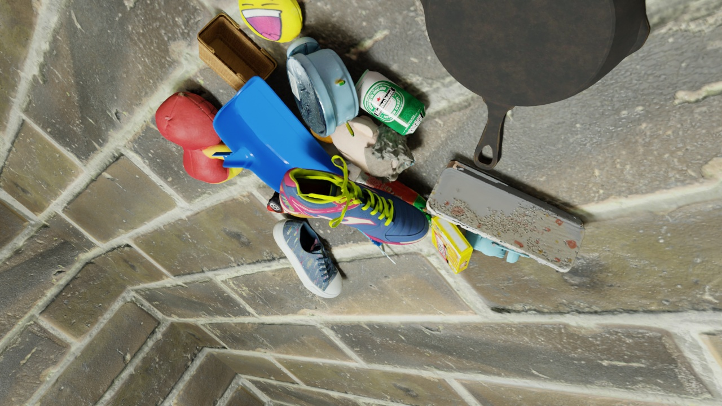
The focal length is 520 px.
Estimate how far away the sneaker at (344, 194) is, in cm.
78.5
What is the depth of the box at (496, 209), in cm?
76.4
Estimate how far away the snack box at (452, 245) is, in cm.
84.7
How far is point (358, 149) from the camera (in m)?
0.749
